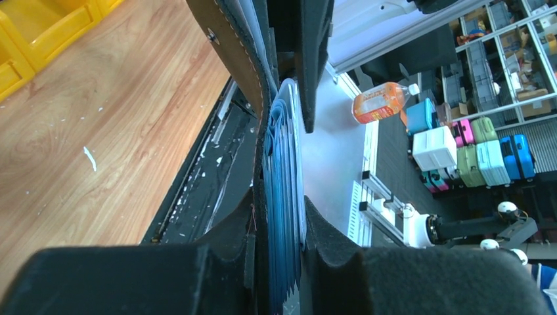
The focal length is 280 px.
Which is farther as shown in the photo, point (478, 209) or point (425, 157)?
point (478, 209)

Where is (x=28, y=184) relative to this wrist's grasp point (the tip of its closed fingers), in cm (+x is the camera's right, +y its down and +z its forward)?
(-28.5, 0.9, 16.5)

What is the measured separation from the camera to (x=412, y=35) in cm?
77.9

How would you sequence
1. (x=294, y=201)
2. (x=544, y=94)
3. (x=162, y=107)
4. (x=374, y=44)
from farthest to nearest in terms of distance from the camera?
(x=544, y=94)
(x=374, y=44)
(x=162, y=107)
(x=294, y=201)

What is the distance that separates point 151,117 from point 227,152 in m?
0.15

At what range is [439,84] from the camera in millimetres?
4770

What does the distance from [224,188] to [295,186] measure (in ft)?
1.41

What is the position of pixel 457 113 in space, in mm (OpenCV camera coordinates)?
(2664, -714, 4307)

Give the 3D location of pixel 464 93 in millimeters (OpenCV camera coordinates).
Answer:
(2823, -1047, 4394)

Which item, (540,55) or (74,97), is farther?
(540,55)

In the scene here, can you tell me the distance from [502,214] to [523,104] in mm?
4258

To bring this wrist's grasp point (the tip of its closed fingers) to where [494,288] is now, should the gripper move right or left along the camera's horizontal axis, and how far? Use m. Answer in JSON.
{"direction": "right", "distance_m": 0.025}

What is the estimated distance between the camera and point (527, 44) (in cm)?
421.0

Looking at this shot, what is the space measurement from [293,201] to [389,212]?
3.149 ft

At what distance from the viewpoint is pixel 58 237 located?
324 mm

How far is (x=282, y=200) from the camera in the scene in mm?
91

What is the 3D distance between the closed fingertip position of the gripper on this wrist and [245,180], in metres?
0.40

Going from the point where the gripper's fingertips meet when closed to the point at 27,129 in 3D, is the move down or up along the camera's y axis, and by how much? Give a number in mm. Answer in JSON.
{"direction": "up", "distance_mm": 54}

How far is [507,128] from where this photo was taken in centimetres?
408.9

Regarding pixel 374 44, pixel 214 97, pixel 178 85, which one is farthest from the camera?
pixel 374 44

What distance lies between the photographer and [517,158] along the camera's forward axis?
3428 mm

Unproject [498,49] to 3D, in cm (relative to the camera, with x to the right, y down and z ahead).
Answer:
(332.2, -171.7, 433.6)

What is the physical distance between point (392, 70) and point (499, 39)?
134.78 inches

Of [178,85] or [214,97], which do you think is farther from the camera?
[214,97]

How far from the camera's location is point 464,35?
520.4cm

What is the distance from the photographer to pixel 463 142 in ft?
13.27

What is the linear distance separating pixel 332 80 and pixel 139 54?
60.5cm
